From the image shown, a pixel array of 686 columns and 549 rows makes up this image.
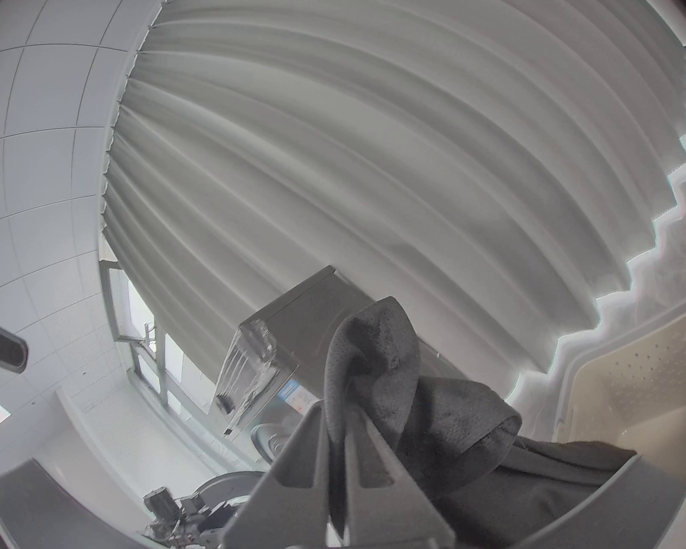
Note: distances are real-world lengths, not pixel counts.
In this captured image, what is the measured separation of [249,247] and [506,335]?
38.19 inches

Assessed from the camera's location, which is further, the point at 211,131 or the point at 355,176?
the point at 211,131

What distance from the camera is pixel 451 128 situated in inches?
19.65

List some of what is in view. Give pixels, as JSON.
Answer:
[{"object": "garment", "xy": [404, 403]}]

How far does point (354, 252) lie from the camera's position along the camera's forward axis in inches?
27.49

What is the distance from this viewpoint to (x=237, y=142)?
2.360 feet

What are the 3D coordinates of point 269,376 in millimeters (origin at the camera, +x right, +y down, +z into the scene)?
(-127, 175, 343)

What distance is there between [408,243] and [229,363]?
0.536 m

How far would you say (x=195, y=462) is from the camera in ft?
7.298

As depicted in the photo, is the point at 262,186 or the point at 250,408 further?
the point at 262,186

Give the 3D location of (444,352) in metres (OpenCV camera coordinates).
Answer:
(0.332, 0.249, 0.650)

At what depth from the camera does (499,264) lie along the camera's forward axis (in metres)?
0.597

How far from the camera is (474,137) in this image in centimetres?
48.6

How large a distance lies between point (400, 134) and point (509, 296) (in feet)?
1.878

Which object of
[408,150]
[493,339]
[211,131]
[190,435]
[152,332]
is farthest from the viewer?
[190,435]

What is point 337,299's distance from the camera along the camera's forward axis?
57.5 centimetres

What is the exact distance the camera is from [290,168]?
2.204ft

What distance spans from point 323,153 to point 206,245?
27.80 inches
